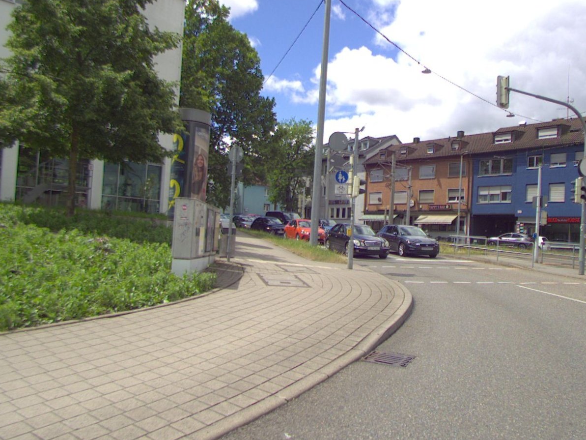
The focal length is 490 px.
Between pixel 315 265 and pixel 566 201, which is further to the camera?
pixel 566 201

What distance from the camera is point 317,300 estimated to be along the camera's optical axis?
8.23 metres

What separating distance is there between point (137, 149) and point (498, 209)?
137ft

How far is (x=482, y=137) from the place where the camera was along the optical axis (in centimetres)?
5327

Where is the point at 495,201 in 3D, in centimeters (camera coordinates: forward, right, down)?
(4889, 2071, -178)

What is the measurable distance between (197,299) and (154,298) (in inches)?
28.9

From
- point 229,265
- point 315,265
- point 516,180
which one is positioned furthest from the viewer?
point 516,180

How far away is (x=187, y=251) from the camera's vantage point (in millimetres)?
9176

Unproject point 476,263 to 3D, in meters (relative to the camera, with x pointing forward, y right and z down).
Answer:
(18.50, 7.10, 1.63)

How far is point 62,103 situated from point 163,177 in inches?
525

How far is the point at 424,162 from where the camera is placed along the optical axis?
56033 mm

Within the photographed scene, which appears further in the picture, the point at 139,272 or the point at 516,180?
the point at 516,180

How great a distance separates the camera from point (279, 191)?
67.5m

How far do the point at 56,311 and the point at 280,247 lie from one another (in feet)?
43.8

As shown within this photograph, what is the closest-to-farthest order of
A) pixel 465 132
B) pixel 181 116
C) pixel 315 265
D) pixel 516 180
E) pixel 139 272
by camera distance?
pixel 139 272, pixel 315 265, pixel 181 116, pixel 516 180, pixel 465 132

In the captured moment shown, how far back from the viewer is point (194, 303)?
7448 mm

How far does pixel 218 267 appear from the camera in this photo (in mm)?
10894

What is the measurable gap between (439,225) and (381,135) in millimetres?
19117

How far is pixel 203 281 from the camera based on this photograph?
8.60m

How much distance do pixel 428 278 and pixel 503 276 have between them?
2.70 meters

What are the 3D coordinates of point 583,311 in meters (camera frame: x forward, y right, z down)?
(8.50, 5.22, 1.59)

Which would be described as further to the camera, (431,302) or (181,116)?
(181,116)

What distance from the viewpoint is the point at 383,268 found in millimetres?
15692
